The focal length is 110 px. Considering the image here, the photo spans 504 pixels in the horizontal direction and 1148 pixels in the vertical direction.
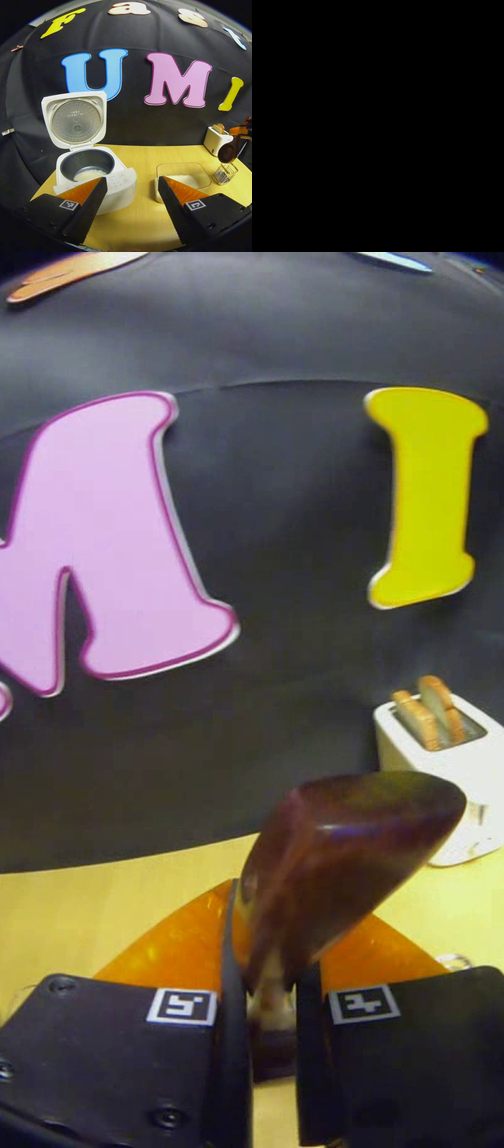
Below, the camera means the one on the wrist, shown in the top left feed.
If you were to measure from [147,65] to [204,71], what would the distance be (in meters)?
0.303

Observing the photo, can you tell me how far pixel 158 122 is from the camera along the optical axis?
61.1 centimetres

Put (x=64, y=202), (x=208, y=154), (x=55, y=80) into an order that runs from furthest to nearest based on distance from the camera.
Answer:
(x=208, y=154)
(x=55, y=80)
(x=64, y=202)

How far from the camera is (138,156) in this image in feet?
2.081

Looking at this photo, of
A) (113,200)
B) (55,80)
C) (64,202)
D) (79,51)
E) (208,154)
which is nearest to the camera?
(64,202)

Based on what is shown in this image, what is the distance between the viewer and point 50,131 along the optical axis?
1.155 feet

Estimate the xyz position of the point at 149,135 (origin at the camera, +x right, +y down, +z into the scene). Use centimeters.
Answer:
(14.0, 6.1, 66.4)

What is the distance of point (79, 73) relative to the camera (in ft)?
1.526

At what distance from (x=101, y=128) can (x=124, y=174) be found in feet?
0.851

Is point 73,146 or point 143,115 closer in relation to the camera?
point 73,146

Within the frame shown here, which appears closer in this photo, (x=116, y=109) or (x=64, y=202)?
(x=64, y=202)

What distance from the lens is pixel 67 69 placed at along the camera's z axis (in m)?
0.447

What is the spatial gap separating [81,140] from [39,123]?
17.83 inches

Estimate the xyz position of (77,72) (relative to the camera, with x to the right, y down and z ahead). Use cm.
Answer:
(-24.5, -30.0, 46.2)

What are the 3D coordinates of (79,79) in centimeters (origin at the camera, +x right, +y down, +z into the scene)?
(-23.5, -26.0, 48.4)

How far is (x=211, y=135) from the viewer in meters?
0.580

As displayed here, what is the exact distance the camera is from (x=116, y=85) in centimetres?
50.0

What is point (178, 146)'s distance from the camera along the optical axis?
2.347 ft

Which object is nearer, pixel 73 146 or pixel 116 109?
pixel 73 146

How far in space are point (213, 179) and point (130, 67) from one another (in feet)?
2.388

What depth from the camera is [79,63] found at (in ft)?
1.427

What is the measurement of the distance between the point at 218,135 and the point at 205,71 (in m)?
0.426

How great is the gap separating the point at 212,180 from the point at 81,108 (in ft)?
2.250
